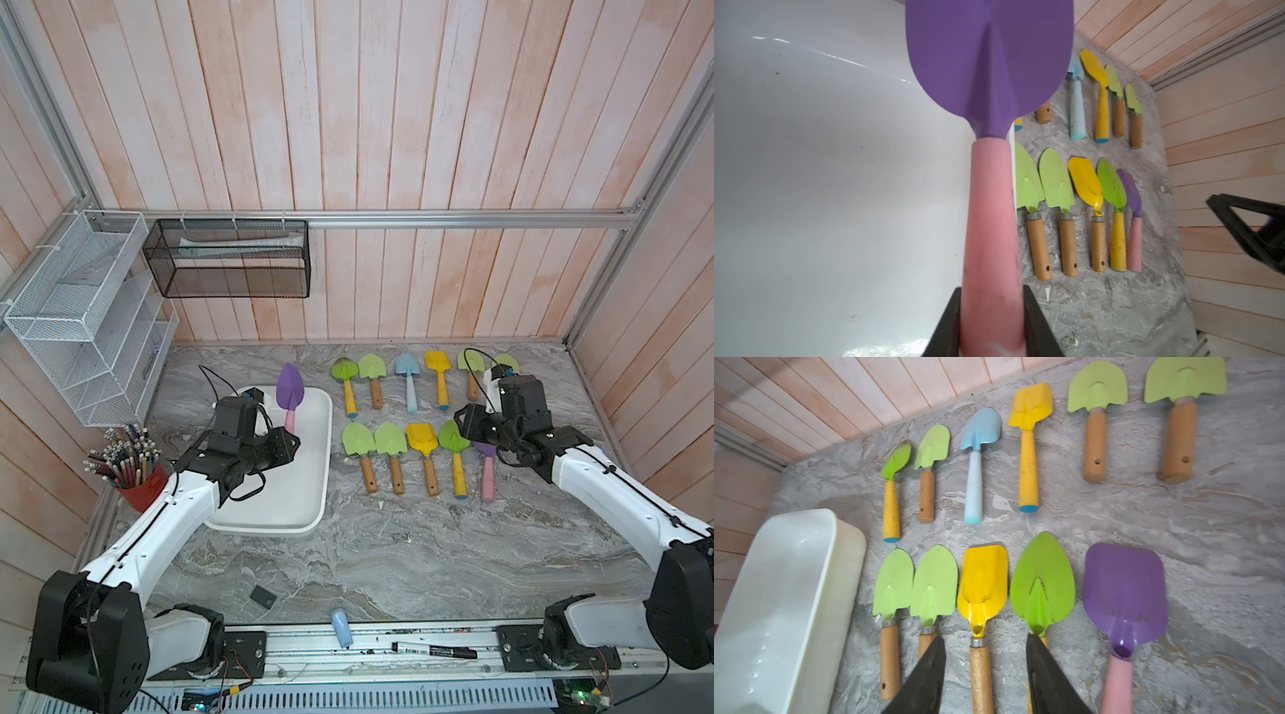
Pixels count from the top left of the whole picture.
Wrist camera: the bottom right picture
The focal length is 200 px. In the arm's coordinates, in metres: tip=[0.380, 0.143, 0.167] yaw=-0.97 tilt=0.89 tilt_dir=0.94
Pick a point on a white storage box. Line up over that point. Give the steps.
White storage box: pixel (846, 558)
Where the gripper would land: (1036, 629)
Error right in the picture: about -0.278 m
Error up in the picture: about 0.089 m
Picture right, in the arm's axes = (cos(yaw), sin(yaw)) = (cos(-0.97), sin(-0.97)) = (0.565, -0.825)
Picture up, in the arm's axes = (-sin(yaw), cos(yaw)) = (0.825, 0.565)
Move = error right * picture right + error up * picture up = -0.278 * (0.565, -0.825) + 0.089 * (0.825, 0.565) = (-0.084, 0.280) m
New position = tip + move = (0.380, 0.143) + (-0.084, 0.280) = (0.296, 0.423) m
Length of the move = sqrt((-0.084)^2 + 0.280^2) = 0.292 m
Lined up before the move (within 0.02 m)? 0.292 >= 0.02, so no
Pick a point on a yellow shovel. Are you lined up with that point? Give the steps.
Yellow shovel: pixel (982, 579)
Where the gripper would land: (1036, 629)
Error right in the picture: about -0.063 m
Error up in the picture: about 0.053 m
Picture right, in the arm's axes = (cos(yaw), sin(yaw)) = (cos(-0.97), sin(-0.97)) = (0.565, -0.825)
Picture up, in the arm's axes = (-sin(yaw), cos(yaw)) = (0.825, 0.565)
Move = error right * picture right + error up * picture up = -0.063 * (0.565, -0.825) + 0.053 * (0.825, 0.565) = (0.008, 0.082) m
New position = tip + move = (0.380, 0.143) + (0.008, 0.082) = (0.388, 0.225) m
Length of the move = sqrt(0.008^2 + 0.082^2) = 0.082 m
Lined up (within 0.02 m)? 0.082 >= 0.02, so no
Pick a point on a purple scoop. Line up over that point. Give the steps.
Purple scoop: pixel (1125, 591)
Where the gripper would land: (1036, 629)
Error right in the picture: about 0.088 m
Error up in the picture: about 0.034 m
Picture right, in the arm's axes = (cos(yaw), sin(yaw)) = (cos(-0.97), sin(-0.97)) = (0.565, -0.825)
Picture up, in the arm's axes = (-sin(yaw), cos(yaw)) = (0.825, 0.565)
Move = error right * picture right + error up * picture up = 0.088 * (0.565, -0.825) + 0.034 * (0.825, 0.565) = (0.078, -0.053) m
New position = tip + move = (0.380, 0.143) + (0.078, -0.053) = (0.458, 0.090) m
Length of the move = sqrt(0.078^2 + (-0.053)^2) = 0.094 m
Lined up before the move (within 0.02 m)? 0.094 >= 0.02, so no
